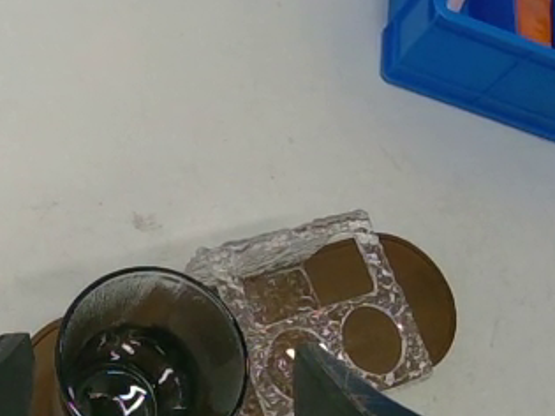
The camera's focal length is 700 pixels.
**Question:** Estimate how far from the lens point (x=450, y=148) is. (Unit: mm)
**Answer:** roughly 601 mm

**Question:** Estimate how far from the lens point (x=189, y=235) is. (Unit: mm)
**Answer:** roughly 464 mm

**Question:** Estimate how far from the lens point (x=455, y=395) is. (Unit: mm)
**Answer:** roughly 495 mm

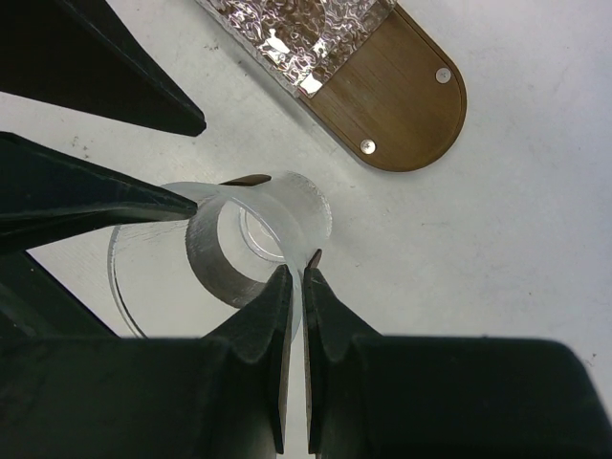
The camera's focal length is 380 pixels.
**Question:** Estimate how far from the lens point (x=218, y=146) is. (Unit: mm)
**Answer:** roughly 333 mm

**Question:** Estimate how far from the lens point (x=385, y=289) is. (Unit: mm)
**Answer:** roughly 348 mm

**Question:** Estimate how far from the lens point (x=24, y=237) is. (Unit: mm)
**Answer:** roughly 115 mm

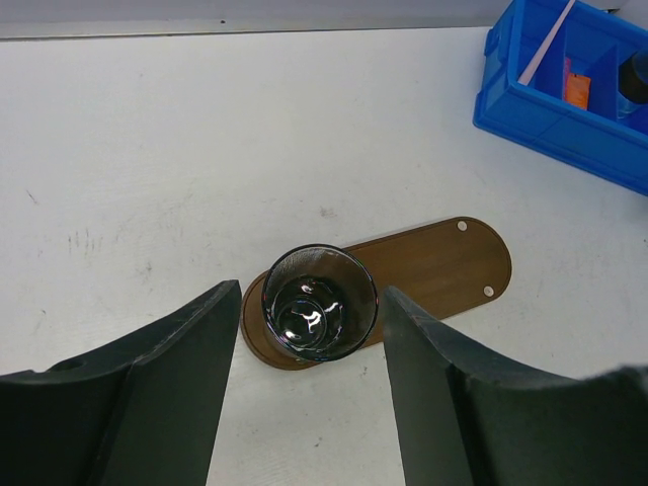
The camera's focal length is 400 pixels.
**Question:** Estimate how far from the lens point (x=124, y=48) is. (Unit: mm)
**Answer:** roughly 460 mm

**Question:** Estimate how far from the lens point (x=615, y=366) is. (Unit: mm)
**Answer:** roughly 468 mm

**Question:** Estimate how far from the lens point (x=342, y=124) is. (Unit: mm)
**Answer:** roughly 493 mm

